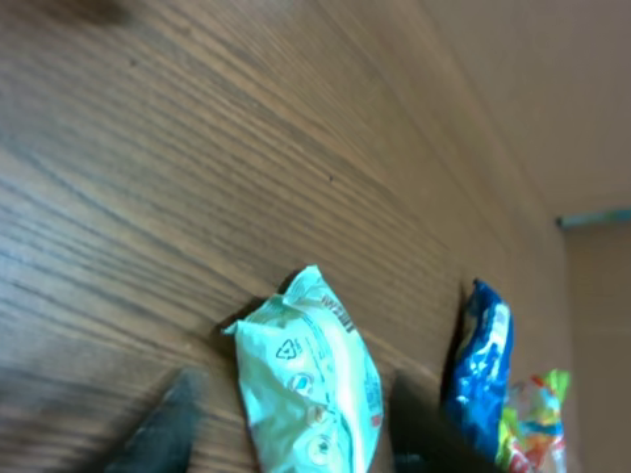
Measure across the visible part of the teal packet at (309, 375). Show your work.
True size ≈ 6.6 cm
Endpoints: (242, 393), (370, 360)
Size in pixels = √((370 - 242)² + (393 - 360)²) = 132 px
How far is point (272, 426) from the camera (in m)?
0.20
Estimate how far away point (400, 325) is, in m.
0.33
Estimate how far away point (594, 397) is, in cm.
72.1
